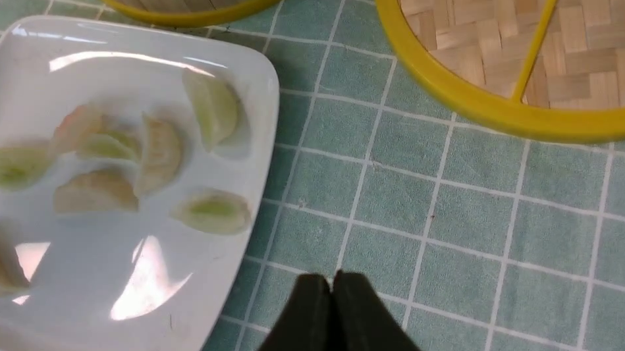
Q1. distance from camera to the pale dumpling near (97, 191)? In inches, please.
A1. Maybe 15.9 inches.

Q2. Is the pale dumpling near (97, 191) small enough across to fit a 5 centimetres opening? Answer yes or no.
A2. yes

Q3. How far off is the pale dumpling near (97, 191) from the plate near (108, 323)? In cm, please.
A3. Estimated: 8.7 centimetres.

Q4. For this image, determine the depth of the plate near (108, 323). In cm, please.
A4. I'd say 38.7 centimetres.

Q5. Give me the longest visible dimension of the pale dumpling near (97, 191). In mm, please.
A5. Estimated 53 millimetres.

